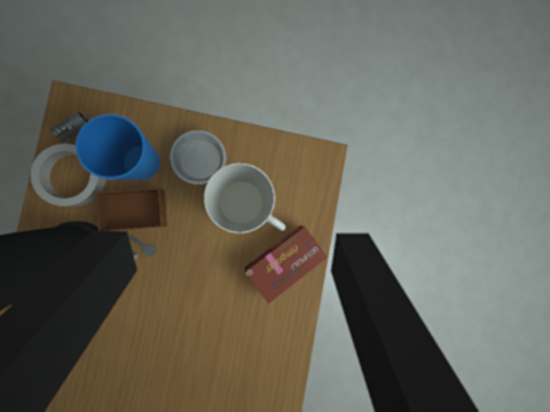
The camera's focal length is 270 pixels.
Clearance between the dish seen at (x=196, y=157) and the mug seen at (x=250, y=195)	2 centimetres
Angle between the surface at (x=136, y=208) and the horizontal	0°
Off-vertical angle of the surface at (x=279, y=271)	90°
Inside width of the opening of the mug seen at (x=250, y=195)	9 centimetres
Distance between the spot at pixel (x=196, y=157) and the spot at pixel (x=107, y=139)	13 centimetres
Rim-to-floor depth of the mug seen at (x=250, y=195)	12 centimetres
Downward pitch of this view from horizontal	83°
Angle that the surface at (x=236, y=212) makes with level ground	0°
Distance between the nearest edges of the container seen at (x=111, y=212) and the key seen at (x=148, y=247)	1 centimetre
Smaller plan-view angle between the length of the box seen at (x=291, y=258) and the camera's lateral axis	37°
